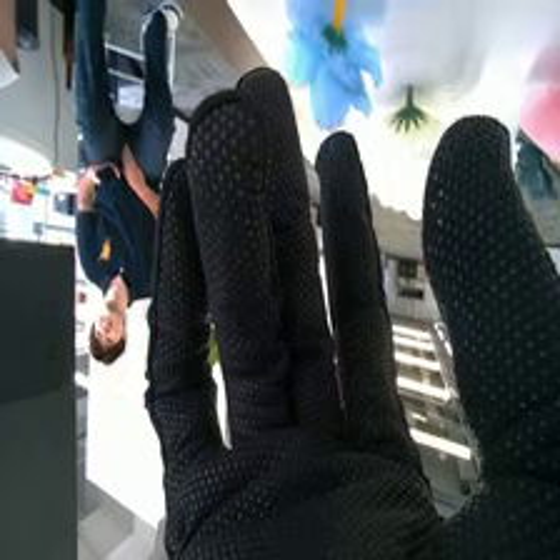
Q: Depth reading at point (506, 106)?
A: 168 millimeters
